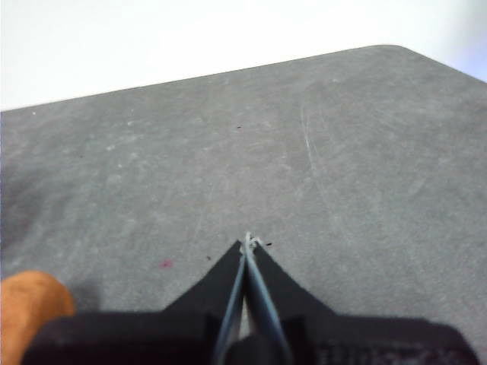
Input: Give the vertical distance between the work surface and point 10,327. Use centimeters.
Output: 5.7
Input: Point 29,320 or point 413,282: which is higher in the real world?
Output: point 29,320
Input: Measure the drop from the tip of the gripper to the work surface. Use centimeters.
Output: 12.3
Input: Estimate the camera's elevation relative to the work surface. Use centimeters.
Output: 21.7
